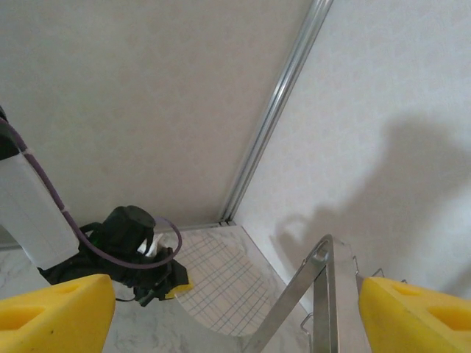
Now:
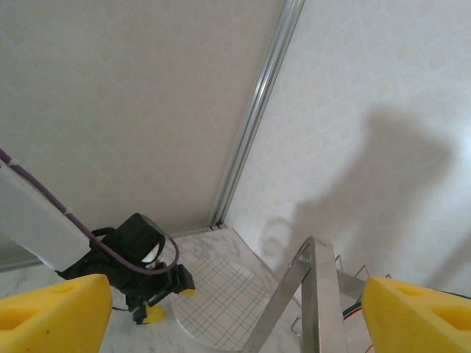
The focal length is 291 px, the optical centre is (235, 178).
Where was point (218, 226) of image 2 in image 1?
[227, 222]
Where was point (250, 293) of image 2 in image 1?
[255, 291]
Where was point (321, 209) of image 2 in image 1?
[333, 212]
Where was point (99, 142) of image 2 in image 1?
[119, 129]
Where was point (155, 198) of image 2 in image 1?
[168, 190]
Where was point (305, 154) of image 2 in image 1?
[322, 156]
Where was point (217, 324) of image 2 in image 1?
[221, 319]
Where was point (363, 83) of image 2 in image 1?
[387, 88]
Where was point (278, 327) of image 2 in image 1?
[281, 327]
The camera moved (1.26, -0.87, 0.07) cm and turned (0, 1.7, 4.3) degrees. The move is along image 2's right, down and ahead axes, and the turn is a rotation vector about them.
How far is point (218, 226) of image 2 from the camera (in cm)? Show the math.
Match in image 1: (227, 222)
Lens distortion: small
Without the rotation = (227, 222) rotated by (0, -1.7, -4.3) degrees = (222, 223)
Disparity in x = 222 - 218 = 4 px, too small to triangulate
Estimated depth ~ 97.6 cm
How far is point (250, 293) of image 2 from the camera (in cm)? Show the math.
Match in image 1: (255, 291)
Lens distortion: small
Without the rotation = (255, 291) rotated by (0, -1.7, -4.3) degrees = (255, 289)
Disparity in x = 255 - 250 = 5 px, too small to triangulate
Estimated depth ~ 71.4 cm
